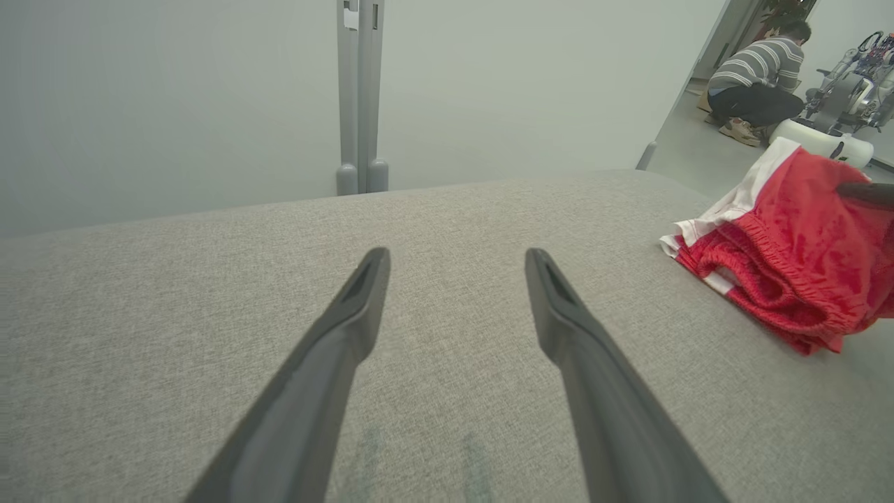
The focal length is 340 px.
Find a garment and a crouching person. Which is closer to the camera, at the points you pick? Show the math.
Garment: pixel (789, 259), depth ~ 25.8 cm
Crouching person: pixel (758, 77), depth ~ 200.4 cm
Depths: 25.8 < 200.4
Closer: garment
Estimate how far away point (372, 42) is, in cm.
51.9
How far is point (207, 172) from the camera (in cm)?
50.7
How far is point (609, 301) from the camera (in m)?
0.245
